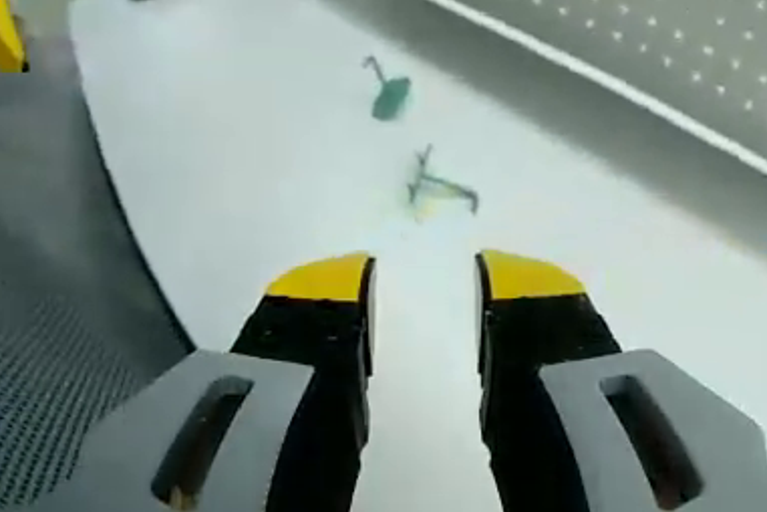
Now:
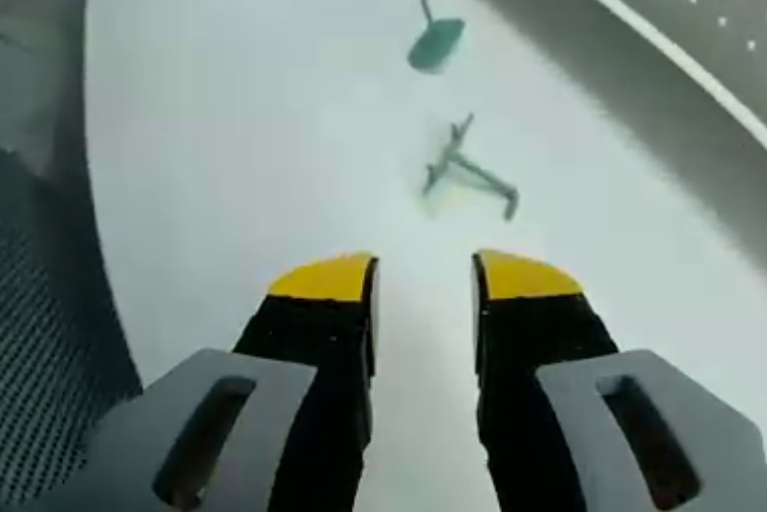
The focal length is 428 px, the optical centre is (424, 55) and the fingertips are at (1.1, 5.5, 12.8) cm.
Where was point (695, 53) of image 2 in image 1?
[622, 76]
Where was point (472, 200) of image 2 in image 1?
[444, 206]
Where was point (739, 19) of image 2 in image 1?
[653, 42]
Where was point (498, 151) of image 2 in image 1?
[459, 168]
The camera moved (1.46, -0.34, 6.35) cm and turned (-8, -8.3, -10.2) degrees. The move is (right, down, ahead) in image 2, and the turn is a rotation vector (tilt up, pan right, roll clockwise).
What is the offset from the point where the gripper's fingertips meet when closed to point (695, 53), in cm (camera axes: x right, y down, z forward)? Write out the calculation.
In image 1: (622, 76)
Lens distortion: too large to triangulate
Depth ≈ 25.6 cm
Right of the camera ≈ 18.9 cm
Down from the camera ≈ -0.2 cm
From the fingertips = (right, down, depth) - fingertips = (18.9, -0.2, 25.6) - (1.1, 5.5, 12.8) = (17.8, -5.7, 12.8) cm
If I closed now, would that point be between the fingertips? no
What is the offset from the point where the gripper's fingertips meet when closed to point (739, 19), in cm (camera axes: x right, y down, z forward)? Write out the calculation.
In image 1: (653, 42)
Lens distortion: too large to triangulate
Depth ≈ 21.8 cm
Right of the camera ≈ 20.1 cm
Down from the camera ≈ -2.4 cm
From the fingertips = (right, down, depth) - fingertips = (20.1, -2.4, 21.8) - (1.1, 5.5, 12.8) = (19.0, -7.9, 9.0) cm
If I closed now, would that point be between the fingertips? no
